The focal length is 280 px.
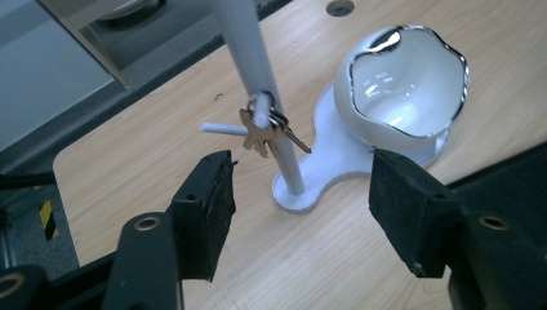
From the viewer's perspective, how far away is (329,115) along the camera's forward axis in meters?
0.38

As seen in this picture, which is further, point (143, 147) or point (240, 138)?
point (143, 147)

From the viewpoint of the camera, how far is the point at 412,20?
0.45 metres

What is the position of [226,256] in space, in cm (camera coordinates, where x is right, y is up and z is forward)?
(-5.5, -11.8, 32.6)

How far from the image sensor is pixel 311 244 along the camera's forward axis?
0.31 metres

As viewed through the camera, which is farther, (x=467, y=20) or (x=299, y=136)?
(x=467, y=20)

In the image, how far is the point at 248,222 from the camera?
340mm

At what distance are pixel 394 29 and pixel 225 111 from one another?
25.3cm

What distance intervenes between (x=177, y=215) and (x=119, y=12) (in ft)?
6.36

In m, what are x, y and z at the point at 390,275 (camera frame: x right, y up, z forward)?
(0.119, -0.123, 0.285)

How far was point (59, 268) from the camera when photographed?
103.5cm

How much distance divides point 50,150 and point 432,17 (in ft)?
5.20

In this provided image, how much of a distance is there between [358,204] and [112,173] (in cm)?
35.0

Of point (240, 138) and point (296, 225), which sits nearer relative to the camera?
point (296, 225)

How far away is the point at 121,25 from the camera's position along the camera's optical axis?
1671mm

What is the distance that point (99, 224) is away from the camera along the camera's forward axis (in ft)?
1.24

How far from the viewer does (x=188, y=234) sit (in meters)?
0.07

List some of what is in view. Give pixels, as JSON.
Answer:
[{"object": "keys", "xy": [265, 129]}]
